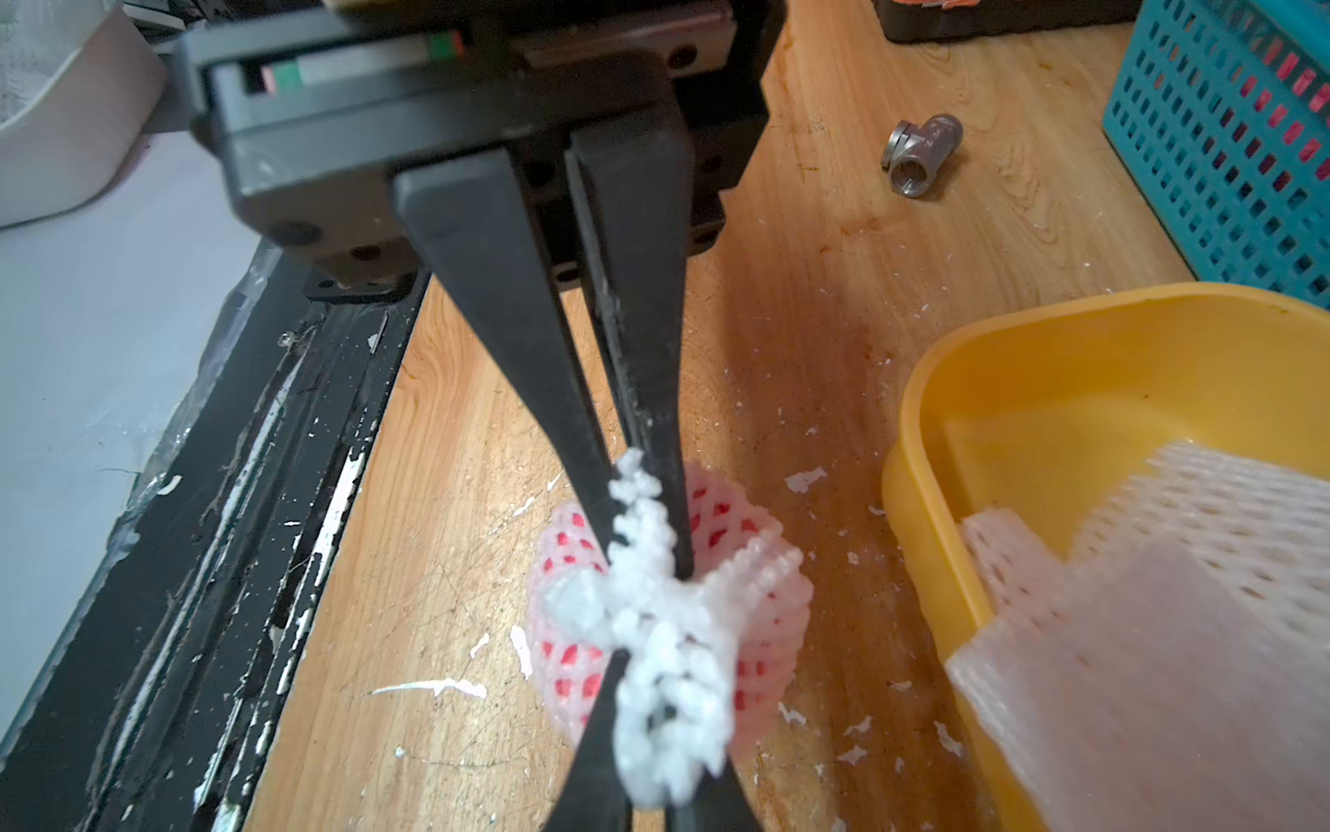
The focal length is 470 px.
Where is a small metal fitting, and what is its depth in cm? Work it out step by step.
Location: (916, 151)
Opposite edges: (893, 131), (940, 165)
Span in the image = √((940 − 893)² + (165 − 131)²) = 58 px
Physical span ≈ 3.5 cm
Distance = focal length × physical span / span in the image = 470 × 3.5 / 58 = 28.4 cm
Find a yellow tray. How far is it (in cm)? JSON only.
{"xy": [1046, 396], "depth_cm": 20.8}
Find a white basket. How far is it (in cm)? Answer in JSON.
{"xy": [99, 125], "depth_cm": 44.8}
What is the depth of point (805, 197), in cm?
31.2
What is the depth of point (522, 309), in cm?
8.1
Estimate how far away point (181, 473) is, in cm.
25.8
